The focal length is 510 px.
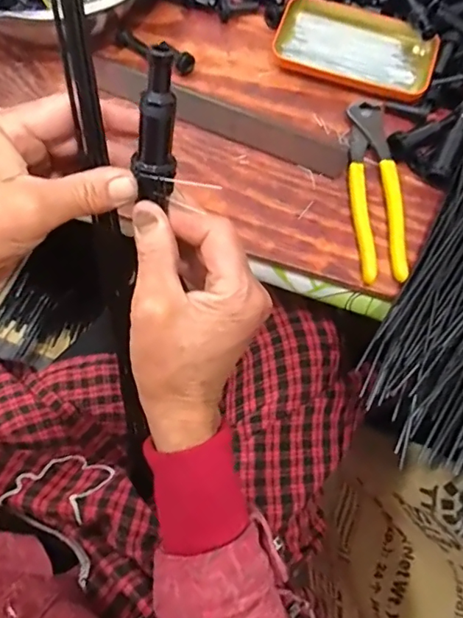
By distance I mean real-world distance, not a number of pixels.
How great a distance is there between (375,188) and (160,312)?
0.26 metres

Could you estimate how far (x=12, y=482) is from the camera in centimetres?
44.5

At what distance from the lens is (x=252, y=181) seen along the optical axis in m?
0.44

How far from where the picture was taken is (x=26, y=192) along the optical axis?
0.839 ft

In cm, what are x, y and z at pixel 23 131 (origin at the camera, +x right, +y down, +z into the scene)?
(-10.8, -9.3, 26.2)

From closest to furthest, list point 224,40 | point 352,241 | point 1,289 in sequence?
point 352,241 < point 224,40 < point 1,289

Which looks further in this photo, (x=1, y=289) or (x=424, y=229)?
(x=1, y=289)

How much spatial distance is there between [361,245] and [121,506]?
0.29 meters

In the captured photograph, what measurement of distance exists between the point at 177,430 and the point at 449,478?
391mm

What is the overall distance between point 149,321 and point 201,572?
0.465ft

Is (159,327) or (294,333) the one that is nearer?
(159,327)

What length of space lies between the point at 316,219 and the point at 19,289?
0.94m

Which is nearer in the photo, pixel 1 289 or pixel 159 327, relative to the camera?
pixel 159 327

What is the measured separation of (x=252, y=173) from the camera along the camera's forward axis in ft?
1.46

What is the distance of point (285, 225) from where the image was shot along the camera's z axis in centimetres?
43.0

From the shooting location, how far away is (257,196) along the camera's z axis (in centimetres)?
43.9

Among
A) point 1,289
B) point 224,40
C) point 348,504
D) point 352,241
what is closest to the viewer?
point 352,241

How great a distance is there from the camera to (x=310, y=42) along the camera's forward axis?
0.48 metres

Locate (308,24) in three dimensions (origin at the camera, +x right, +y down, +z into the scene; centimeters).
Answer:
(7.5, -27.4, 48.1)

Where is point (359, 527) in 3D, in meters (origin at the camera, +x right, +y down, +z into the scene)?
(0.203, 0.346, 0.816)

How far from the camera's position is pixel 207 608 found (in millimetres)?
281

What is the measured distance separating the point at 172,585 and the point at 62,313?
966 mm

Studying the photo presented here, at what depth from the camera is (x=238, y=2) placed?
489 millimetres
